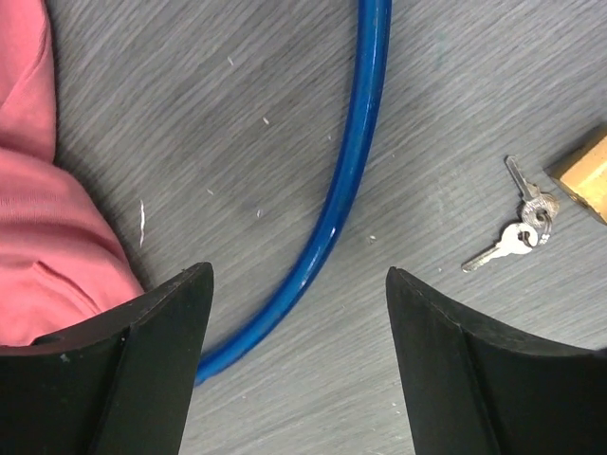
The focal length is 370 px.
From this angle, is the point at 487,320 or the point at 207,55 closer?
the point at 487,320

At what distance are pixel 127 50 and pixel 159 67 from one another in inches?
0.59

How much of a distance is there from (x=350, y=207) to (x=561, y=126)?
0.088 meters

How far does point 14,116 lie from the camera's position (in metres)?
0.159

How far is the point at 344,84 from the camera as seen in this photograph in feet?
0.486

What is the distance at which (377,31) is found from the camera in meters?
0.131

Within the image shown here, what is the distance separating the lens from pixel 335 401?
215 mm

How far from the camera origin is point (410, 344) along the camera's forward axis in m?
0.116

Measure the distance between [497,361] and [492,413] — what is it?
0.41 inches

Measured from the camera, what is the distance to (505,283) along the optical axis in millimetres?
172

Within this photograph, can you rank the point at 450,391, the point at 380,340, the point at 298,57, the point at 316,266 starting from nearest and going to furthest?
the point at 450,391
the point at 298,57
the point at 316,266
the point at 380,340

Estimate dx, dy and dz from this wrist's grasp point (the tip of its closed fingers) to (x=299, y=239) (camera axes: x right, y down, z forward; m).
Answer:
(0.000, -0.012, 0.028)

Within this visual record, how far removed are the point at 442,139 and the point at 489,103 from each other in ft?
0.070

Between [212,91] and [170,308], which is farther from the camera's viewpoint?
[212,91]

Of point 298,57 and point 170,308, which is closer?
point 170,308

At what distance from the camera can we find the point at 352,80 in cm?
14.7

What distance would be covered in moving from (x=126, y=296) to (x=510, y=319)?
19.0cm

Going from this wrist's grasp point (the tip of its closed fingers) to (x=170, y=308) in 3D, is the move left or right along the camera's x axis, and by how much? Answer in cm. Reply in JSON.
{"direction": "left", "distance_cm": 3.4}

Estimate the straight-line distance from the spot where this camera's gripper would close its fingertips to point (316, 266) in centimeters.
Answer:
2.4

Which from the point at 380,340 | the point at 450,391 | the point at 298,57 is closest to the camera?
the point at 450,391

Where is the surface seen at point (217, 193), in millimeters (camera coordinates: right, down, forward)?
(-40, -17, 174)

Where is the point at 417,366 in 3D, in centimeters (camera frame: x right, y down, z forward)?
(3.3, 4.0, 10.8)

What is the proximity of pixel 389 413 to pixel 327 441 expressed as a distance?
0.046 metres

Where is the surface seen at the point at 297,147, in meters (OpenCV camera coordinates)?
(-0.003, -0.035, 0.161)

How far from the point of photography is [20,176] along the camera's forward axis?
154 mm

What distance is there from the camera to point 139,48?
0.153 m

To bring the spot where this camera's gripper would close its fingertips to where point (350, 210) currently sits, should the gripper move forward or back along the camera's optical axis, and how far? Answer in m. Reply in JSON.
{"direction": "forward", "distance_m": 0.019}
